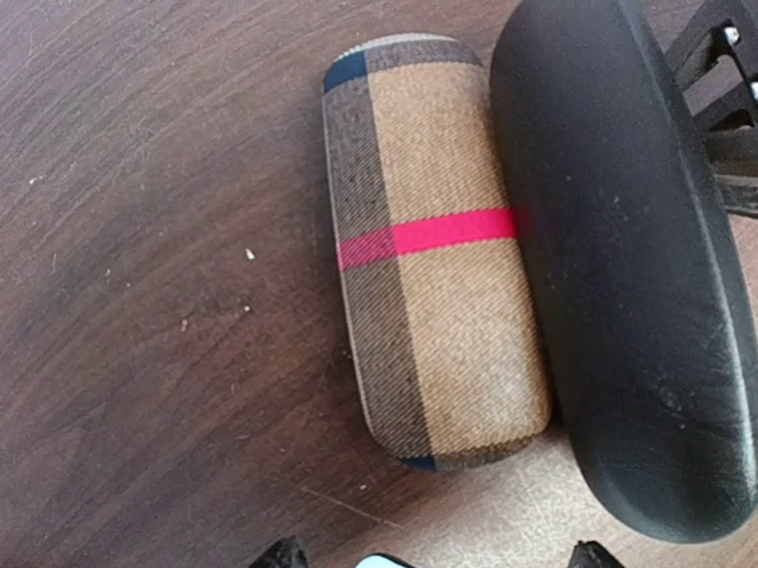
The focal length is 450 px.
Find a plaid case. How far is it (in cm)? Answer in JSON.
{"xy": [435, 255], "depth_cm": 12.7}
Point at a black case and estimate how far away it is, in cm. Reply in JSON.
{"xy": [635, 267], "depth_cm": 9.2}
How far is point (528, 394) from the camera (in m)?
0.129
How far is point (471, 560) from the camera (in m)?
0.156
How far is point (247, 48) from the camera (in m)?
0.176
